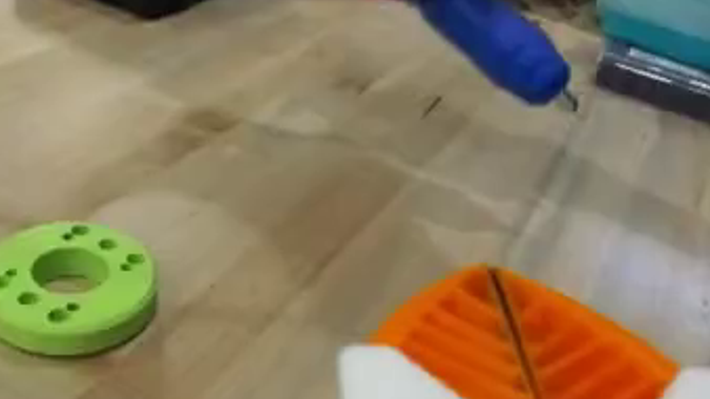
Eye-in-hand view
Tell me the distance from the viewpoint to point (530,131). 67.9 cm
I want the one farther from the camera, point (593,74) or point (631,179). point (593,74)
quick q: point (34,297) farther from cam than point (133,131)? (Y/N) N
